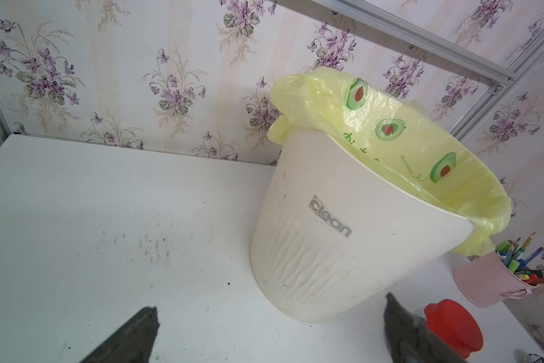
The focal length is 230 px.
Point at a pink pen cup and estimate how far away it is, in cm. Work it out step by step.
Position in the image: (487, 283)
Opposite edges: (474, 304), (506, 267)
Size in the image = sqrt((506 - 474)**2 + (304 - 267)**2) = 49 px
Actual size ~ 11.2 cm
Depth = focal length * actual size / size in the image = 230 * 11.2 / 49 = 52.6 cm
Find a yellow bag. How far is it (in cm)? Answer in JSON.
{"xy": [327, 101], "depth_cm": 33.6}
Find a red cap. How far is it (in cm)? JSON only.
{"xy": [451, 321], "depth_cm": 33.1}
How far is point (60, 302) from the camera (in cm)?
30.5
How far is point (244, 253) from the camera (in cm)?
44.3
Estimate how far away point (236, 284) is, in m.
0.399
